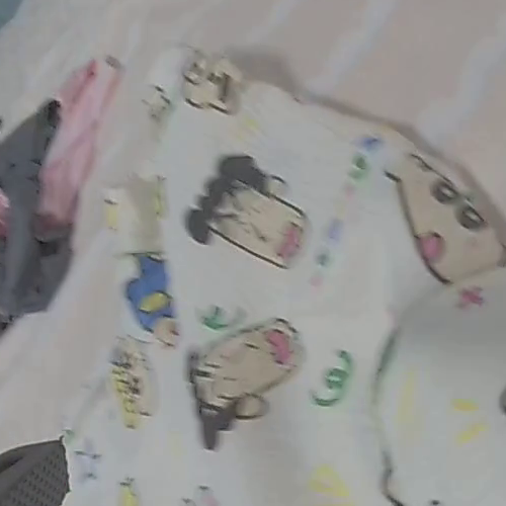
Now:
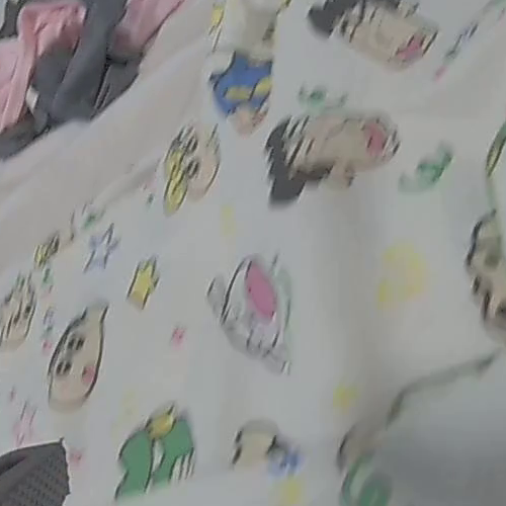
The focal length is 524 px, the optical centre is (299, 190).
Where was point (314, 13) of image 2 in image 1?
[190, 217]
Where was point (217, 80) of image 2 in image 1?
[131, 288]
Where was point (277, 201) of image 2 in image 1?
[208, 438]
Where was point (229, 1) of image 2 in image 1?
[117, 201]
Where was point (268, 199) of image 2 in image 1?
[200, 434]
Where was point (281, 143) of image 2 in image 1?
[197, 374]
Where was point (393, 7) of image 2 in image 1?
[263, 189]
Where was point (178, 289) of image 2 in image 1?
out of view
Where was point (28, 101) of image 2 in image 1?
out of view
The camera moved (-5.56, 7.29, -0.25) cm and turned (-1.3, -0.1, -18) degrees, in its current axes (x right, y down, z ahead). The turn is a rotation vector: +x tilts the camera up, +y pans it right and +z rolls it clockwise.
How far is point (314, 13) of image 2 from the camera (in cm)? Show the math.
In image 1: (190, 217)
Lens distortion: too large to triangulate
Depth ≈ 23.5 cm
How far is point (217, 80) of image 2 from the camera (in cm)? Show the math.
In image 1: (131, 288)
Lens distortion: too large to triangulate
Depth ≈ 26.7 cm
